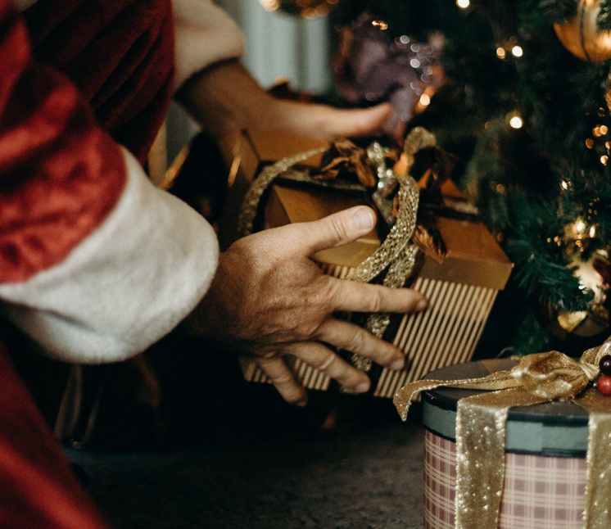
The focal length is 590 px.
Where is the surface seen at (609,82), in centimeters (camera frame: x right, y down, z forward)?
(32, -19, 63)

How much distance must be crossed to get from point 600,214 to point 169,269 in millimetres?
486

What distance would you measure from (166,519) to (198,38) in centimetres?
66

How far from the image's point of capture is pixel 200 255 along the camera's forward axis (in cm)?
45

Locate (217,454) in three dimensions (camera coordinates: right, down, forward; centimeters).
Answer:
(-12, 26, 82)

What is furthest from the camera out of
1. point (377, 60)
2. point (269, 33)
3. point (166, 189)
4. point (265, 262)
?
point (269, 33)

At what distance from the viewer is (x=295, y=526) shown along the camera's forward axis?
24.2 inches

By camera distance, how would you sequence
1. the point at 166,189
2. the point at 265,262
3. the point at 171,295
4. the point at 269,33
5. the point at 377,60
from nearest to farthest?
the point at 171,295 < the point at 265,262 < the point at 166,189 < the point at 377,60 < the point at 269,33

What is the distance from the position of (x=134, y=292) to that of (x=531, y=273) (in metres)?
0.45

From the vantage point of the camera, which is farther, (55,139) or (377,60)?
(377,60)

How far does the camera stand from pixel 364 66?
1.11 metres

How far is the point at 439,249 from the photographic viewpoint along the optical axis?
2.05 feet

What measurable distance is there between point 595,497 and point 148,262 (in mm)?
357

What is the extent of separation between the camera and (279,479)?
2.39 feet

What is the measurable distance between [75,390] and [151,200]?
501 millimetres

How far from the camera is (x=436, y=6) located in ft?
4.11

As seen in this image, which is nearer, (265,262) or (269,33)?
(265,262)

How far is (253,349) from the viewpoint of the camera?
64 cm

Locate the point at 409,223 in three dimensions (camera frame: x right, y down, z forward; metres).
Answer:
(0.11, -0.04, 0.63)

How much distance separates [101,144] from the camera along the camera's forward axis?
394 mm

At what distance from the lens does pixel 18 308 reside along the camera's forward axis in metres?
0.43

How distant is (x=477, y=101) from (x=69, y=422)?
0.76 metres

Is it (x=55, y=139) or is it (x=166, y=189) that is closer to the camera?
(x=55, y=139)
